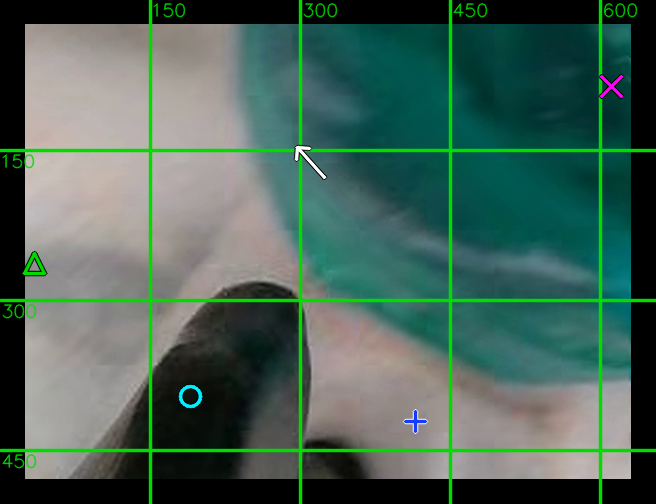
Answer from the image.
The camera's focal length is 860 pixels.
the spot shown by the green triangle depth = 652 millimetres
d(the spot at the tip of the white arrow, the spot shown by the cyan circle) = 302 millimetres
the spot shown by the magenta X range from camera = 525 millimetres
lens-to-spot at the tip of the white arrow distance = 366 millimetres
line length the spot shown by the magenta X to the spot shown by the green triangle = 436 millimetres
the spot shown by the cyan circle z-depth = 69 millimetres
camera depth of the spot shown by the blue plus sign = 607 millimetres
